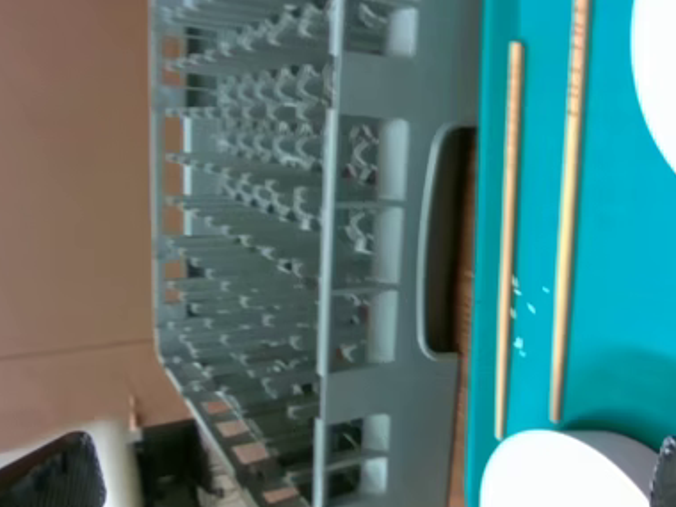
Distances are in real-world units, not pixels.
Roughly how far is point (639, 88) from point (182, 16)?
2.011 feet

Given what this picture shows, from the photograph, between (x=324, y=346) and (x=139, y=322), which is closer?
(x=324, y=346)

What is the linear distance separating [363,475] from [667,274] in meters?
0.234

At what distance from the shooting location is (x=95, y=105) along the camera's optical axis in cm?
86.6

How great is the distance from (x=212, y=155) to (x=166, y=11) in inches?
7.06

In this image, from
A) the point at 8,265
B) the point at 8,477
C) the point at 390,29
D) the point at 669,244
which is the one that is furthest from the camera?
the point at 8,265

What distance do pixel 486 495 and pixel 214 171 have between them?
21.79 inches

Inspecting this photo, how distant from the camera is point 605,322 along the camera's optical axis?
0.284 meters

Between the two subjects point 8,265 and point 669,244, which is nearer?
point 669,244

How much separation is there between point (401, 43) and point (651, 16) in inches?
5.40

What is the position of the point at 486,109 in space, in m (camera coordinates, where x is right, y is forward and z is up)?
(0.089, 0.340, 0.086)

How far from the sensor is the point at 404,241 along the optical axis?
1.165ft

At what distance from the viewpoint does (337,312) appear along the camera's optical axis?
1.145 ft

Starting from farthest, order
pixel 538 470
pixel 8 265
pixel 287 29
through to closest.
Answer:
pixel 8 265, pixel 287 29, pixel 538 470

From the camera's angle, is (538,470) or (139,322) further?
(139,322)

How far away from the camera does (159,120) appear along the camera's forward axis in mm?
732

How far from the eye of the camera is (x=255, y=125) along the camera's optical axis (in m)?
0.663

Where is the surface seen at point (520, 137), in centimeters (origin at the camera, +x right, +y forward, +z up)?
(10.6, 32.8, 6.7)

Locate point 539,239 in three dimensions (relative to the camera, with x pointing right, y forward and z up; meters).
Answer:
(0.114, 0.319, 0.008)

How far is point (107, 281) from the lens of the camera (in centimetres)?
90.7

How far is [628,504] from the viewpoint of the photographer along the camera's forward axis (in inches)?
9.18

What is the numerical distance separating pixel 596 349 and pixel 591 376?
15mm

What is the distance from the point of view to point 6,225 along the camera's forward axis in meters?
0.836
